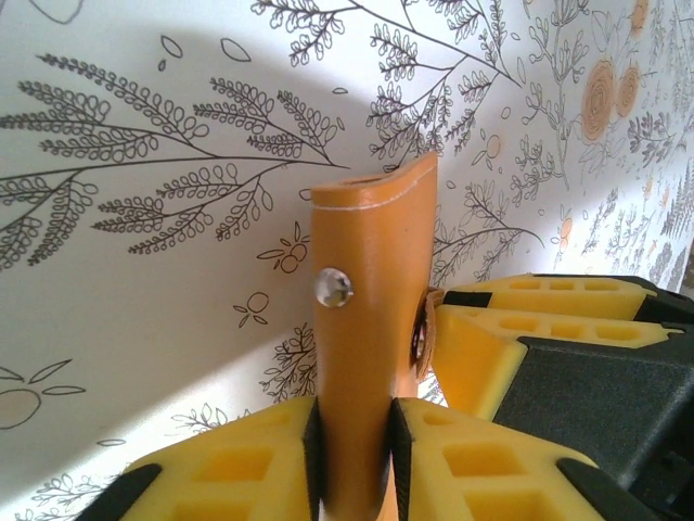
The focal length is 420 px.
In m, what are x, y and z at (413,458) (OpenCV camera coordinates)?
(0.010, 0.032, 0.068)

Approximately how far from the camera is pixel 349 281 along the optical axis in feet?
0.245

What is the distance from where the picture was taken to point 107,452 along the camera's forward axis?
0.091 metres

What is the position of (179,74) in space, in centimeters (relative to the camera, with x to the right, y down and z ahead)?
(-3.4, -3.7, 8.2)

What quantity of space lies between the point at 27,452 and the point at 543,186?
0.673ft

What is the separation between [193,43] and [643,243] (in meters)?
0.372

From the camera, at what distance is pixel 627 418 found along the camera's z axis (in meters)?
0.095

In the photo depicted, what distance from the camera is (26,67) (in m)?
0.067

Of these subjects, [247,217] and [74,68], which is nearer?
[74,68]

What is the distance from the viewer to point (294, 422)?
0.077 meters

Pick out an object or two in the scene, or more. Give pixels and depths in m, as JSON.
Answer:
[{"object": "card holder", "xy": [374, 250], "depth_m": 0.075}, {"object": "silver snap stud", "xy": [332, 288], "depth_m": 0.075}]

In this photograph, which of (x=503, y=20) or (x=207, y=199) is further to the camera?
(x=503, y=20)

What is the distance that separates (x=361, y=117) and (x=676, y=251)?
0.463 meters

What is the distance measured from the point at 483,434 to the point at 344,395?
2.6cm

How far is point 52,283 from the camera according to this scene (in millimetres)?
77

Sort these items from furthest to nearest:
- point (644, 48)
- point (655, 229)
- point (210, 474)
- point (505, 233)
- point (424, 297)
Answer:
point (655, 229)
point (644, 48)
point (505, 233)
point (424, 297)
point (210, 474)

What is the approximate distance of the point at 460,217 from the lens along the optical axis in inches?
6.21

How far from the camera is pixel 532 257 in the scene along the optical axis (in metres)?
0.208
